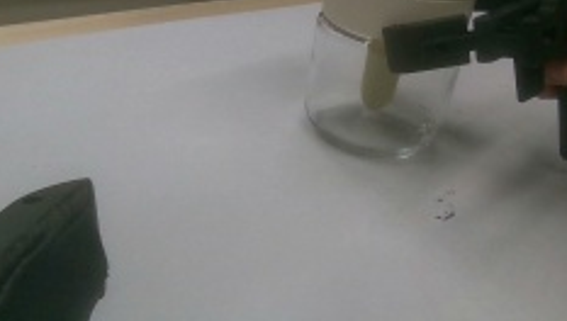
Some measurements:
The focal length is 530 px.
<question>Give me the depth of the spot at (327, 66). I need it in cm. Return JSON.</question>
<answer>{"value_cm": 29.0}</answer>
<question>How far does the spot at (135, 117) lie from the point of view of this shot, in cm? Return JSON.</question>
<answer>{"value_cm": 31.3}</answer>
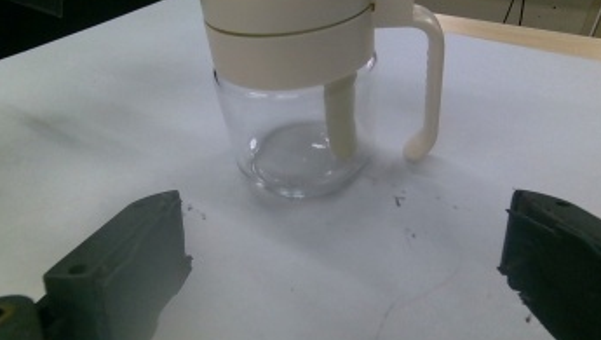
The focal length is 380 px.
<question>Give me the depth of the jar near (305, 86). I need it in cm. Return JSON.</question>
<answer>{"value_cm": 16.1}</answer>
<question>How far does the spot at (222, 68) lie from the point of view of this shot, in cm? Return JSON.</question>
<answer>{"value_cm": 17.3}</answer>
